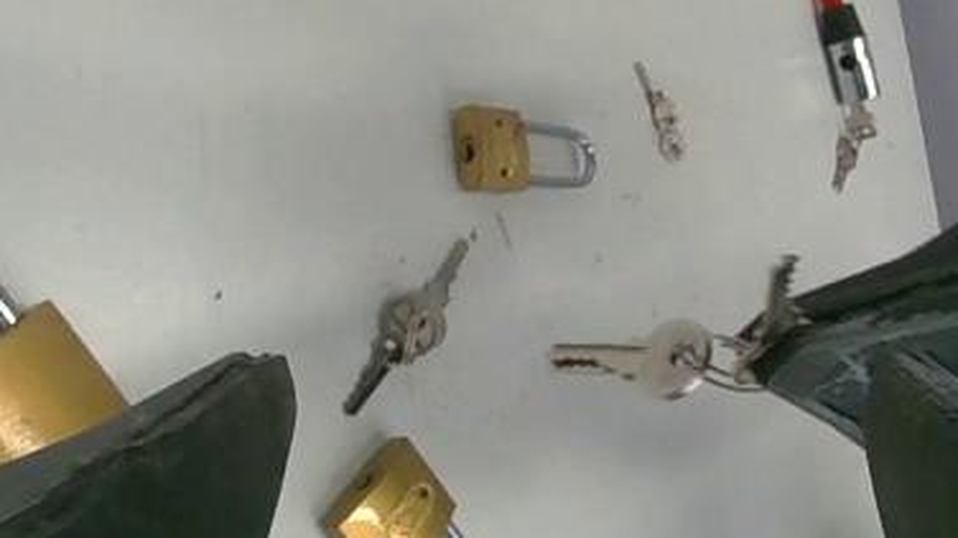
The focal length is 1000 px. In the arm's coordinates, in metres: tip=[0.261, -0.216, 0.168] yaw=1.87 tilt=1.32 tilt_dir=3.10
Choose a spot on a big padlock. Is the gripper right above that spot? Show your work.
Big padlock: pixel (36, 388)
Going straight down, the gripper lands at: (81, 431)
Error right in the picture ≈ -0.019 m
Error up in the picture ≈ 0.007 m
Picture right, in the arm's axes = (cos(yaw), sin(yaw)) = (cos(1.87), sin(1.87)) = (-0.295, 0.956)
Picture up, in the arm's axes = (-sin(yaw), cos(yaw)) = (-0.956, -0.295)
Move = error right * picture right + error up * picture up = -0.019 * (-0.295, 0.956) + 0.007 * (-0.956, -0.295) = (-0.001, -0.020) m
Target = tip + move = (0.261, -0.216) + (-0.001, -0.020) = (0.260, -0.236) m
Distance to move = sqrt((-0.001)^2 + (-0.020)^2) = 0.02002 m
Lined up (within 0.02 m)? 0.02002 >= 0.02, so no
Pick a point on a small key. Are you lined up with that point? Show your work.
Small key: pixel (668, 363)
Going straight down, the gripper lands at: (81, 431)
Error right in the picture ≈ 0.061 m
Error up in the picture ≈ 0.012 m
Picture right, in the arm's axes = (cos(yaw), sin(yaw)) = (cos(1.87), sin(1.87)) = (-0.295, 0.956)
Picture up, in the arm's axes = (-sin(yaw), cos(yaw)) = (-0.956, -0.295)
Move = error right * picture right + error up * picture up = 0.061 * (-0.295, 0.956) + 0.012 * (-0.956, -0.295) = (-0.029, 0.055) m
Target = tip + move = (0.261, -0.216) + (-0.029, 0.055) = (0.232, -0.161) m
Distance to move = sqrt((-0.029)^2 + 0.055^2) = 0.062 m
Lined up (within 0.02 m)? 0.062 >= 0.02, so no
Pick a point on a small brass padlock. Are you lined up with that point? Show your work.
Small brass padlock: pixel (386, 521)
Going straight down, the gripper lands at: (81, 431)
Error right in the picture ≈ 0.087 m
Error up in the picture ≈ -0.019 m
Picture right, in the arm's axes = (cos(yaw), sin(yaw)) = (cos(1.87), sin(1.87)) = (-0.295, 0.956)
Picture up, in the arm's axes = (-sin(yaw), cos(yaw)) = (-0.956, -0.295)
Move = error right * picture right + error up * picture up = 0.087 * (-0.295, 0.956) + (-0.019) * (-0.956, -0.295) = (-0.008, 0.089) m
Target = tip + move = (0.261, -0.216) + (-0.008, 0.089) = (0.253, -0.127) m
Distance to move = sqrt((-0.008)^2 + 0.089^2) = 0.089 m
Lined up (within 0.02 m)? 0.089 >= 0.02, so no
